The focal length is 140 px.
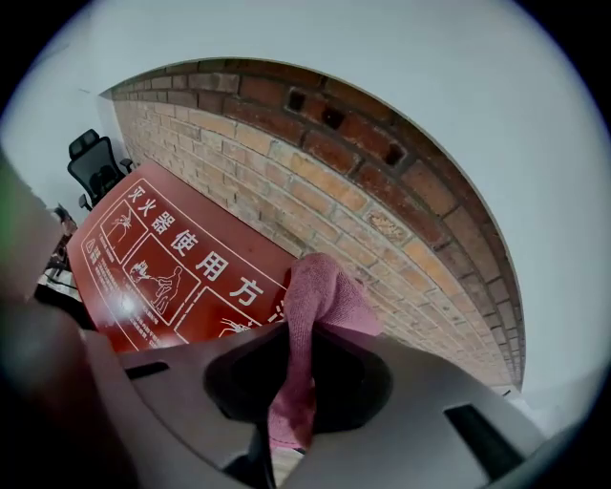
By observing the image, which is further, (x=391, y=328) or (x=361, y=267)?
(x=391, y=328)

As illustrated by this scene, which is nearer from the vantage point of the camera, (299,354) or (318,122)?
(299,354)

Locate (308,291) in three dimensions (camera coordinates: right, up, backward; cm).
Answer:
(0.3, -2.9, -9.8)

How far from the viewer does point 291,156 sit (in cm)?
28.0

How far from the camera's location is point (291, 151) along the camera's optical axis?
27.2 centimetres

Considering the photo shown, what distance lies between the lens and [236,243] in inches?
5.08

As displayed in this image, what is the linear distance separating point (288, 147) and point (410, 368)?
14.07 inches

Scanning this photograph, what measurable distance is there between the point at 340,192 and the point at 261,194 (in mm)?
241

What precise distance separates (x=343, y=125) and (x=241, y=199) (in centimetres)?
39.9

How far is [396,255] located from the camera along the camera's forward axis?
12.57 inches

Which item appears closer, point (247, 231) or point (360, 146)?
point (247, 231)

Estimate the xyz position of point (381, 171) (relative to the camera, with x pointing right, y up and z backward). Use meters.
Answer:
(0.136, 0.139, -0.219)

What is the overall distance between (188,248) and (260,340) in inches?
4.14

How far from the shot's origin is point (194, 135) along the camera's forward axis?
342 millimetres

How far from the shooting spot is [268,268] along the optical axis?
0.129m

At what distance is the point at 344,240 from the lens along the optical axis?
377 mm

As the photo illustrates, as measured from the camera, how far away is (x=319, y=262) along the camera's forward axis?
0.363 feet

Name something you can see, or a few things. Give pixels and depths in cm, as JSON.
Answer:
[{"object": "brick wall", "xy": [363, 182], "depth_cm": 25.1}]
